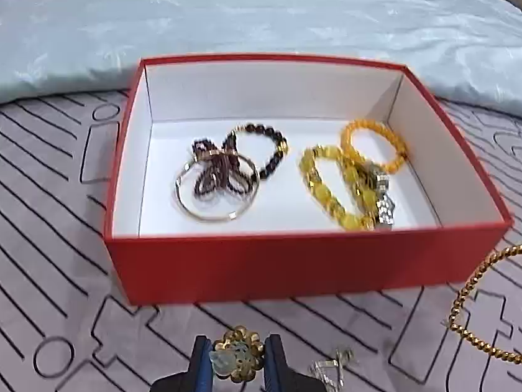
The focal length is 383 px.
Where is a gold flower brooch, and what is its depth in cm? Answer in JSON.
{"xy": [236, 356], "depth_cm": 12.5}
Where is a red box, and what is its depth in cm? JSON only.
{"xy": [298, 266], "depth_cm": 19.5}
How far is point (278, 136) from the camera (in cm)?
30.6
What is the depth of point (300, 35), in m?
0.370
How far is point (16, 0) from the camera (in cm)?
46.8
